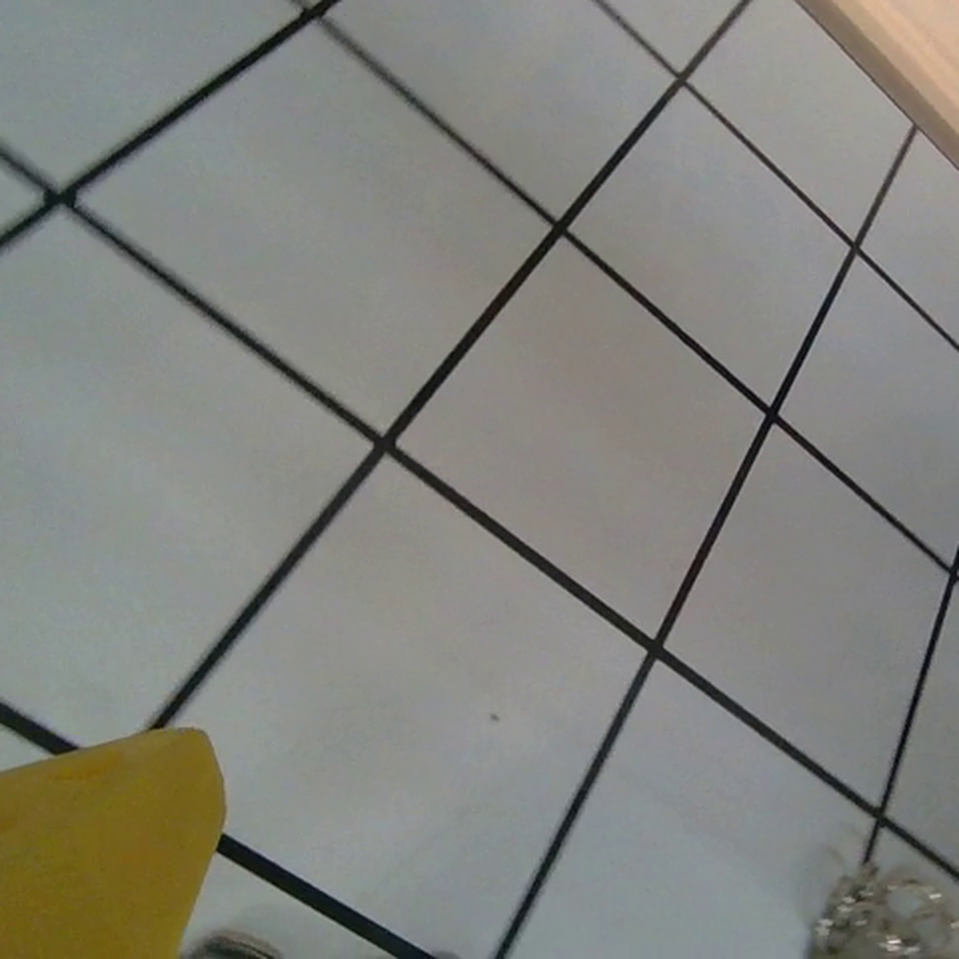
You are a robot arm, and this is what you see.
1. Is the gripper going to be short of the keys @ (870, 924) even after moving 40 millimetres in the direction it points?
Yes
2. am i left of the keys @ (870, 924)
Yes
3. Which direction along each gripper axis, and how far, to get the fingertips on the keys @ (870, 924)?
84 millimetres right / 161 millimetres down / 91 millimetres forward
